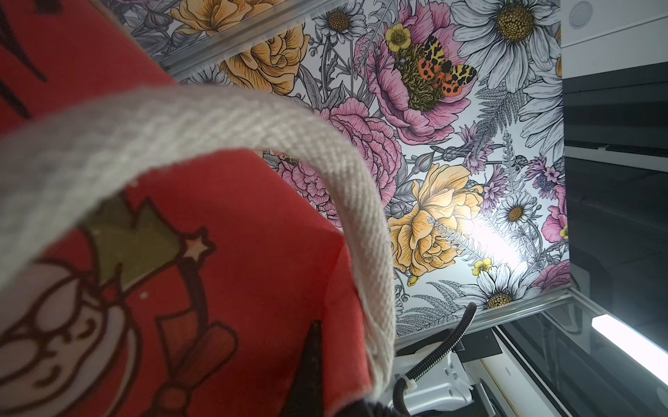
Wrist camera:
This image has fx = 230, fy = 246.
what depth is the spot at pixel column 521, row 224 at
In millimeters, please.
748 millimeters
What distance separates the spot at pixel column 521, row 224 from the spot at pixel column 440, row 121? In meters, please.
0.425 meters
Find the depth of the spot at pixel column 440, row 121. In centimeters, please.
65.0 centimeters
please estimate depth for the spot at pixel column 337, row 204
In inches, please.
3.0 inches
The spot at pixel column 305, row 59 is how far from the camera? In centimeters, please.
59.8 centimeters
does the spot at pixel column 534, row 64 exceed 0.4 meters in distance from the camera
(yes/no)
yes
